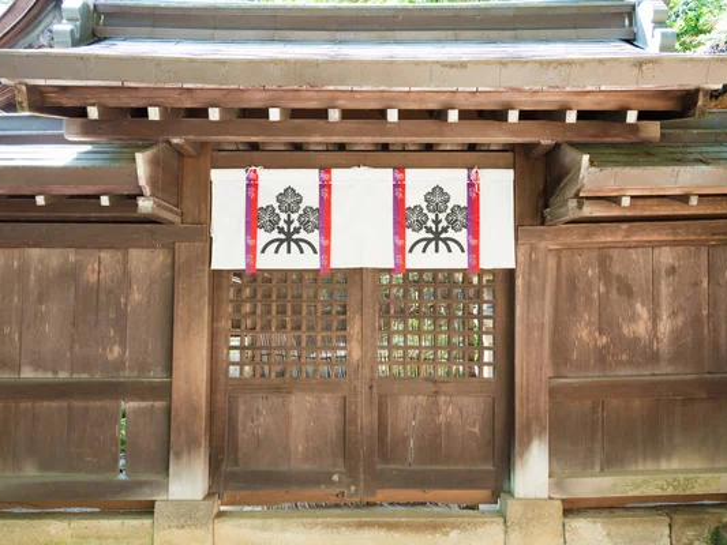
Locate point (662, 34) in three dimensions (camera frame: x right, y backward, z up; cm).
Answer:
(257, -433, 205)

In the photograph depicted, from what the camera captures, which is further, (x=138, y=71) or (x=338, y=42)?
(x=338, y=42)

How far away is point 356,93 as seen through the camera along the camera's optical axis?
12.9 ft

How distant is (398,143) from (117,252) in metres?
2.85

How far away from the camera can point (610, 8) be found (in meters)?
5.18

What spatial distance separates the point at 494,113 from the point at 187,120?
102 inches

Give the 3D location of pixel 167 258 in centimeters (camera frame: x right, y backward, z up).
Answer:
(-185, -477, 13)

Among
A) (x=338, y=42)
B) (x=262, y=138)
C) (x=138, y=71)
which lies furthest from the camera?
(x=338, y=42)

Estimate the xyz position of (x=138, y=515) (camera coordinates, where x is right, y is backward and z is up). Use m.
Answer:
(-2.11, -4.73, -2.28)

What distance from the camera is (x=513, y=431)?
189 inches

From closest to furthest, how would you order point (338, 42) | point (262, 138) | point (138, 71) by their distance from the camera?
1. point (138, 71)
2. point (262, 138)
3. point (338, 42)

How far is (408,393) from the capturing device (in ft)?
16.2

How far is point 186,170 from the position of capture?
15.6 ft

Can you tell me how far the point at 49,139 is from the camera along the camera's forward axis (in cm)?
464

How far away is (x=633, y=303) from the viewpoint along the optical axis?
484 centimetres

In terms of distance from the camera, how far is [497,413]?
4.93m

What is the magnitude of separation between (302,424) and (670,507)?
12.1 feet

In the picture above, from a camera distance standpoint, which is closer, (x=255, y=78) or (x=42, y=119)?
(x=255, y=78)

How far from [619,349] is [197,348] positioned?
4002 mm

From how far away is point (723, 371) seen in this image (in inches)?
190

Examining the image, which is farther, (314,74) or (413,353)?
(413,353)

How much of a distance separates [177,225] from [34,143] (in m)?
1.50

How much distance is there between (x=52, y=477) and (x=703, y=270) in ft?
21.2
